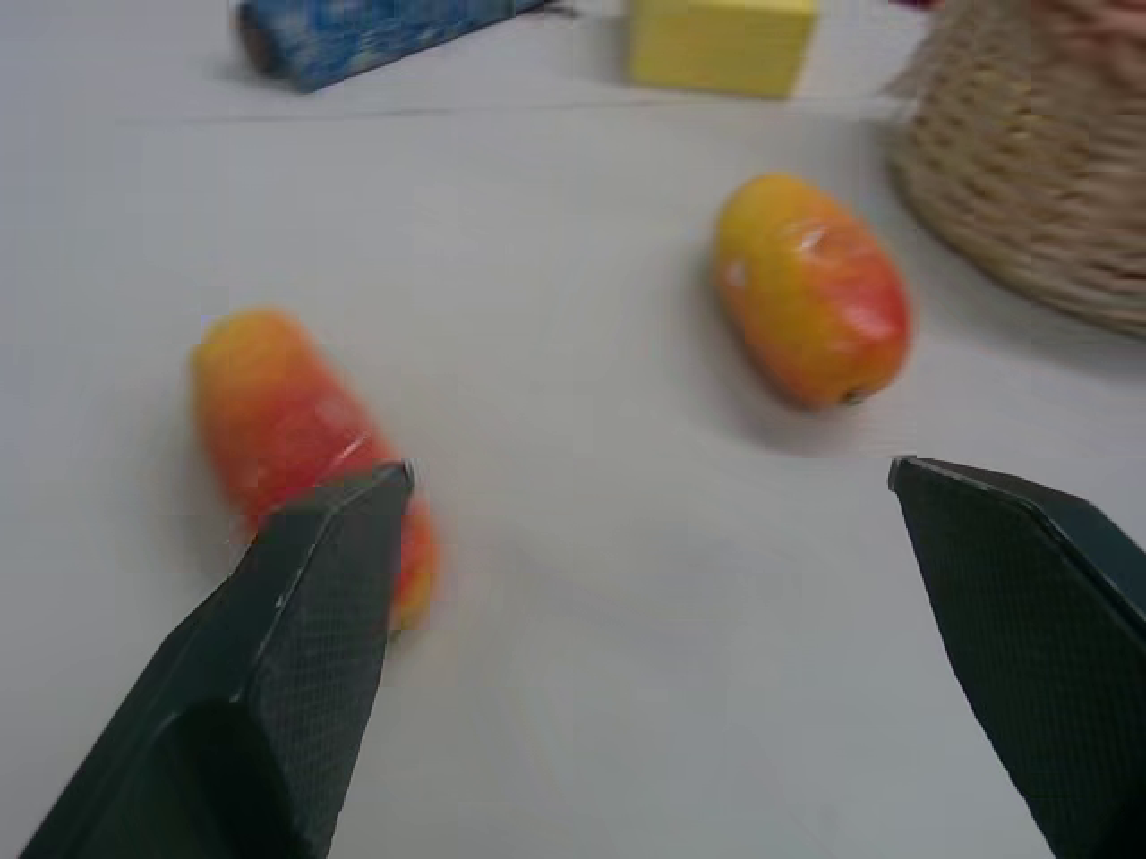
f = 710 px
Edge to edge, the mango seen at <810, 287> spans 5.3 centimeters.
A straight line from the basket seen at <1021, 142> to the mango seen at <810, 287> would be 14.0 centimeters long.
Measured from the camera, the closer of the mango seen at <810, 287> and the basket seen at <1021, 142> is the mango.
